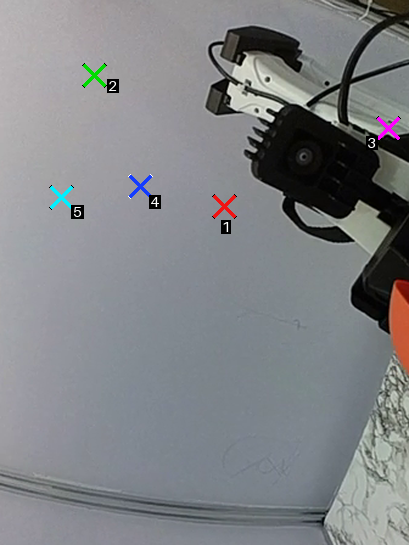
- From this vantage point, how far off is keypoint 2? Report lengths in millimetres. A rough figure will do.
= 591
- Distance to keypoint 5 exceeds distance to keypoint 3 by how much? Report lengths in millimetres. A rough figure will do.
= 319
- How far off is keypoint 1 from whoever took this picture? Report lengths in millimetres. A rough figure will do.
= 655
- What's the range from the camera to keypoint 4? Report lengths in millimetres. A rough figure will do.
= 638
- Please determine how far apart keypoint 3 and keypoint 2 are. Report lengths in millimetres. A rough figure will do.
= 472
